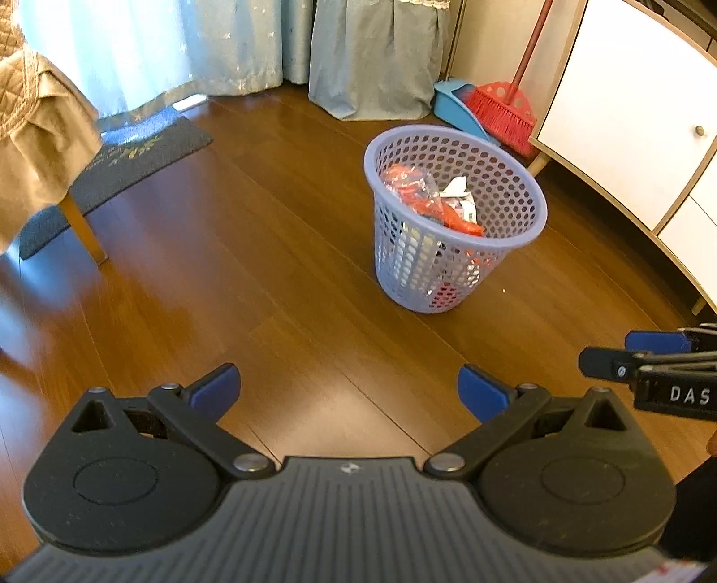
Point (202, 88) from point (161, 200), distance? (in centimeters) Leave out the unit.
46.4
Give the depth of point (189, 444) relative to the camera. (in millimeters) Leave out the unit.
71
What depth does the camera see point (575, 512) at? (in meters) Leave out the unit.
0.042
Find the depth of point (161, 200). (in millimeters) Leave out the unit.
663
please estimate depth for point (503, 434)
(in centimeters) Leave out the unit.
7.3
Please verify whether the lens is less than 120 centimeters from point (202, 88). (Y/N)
Y
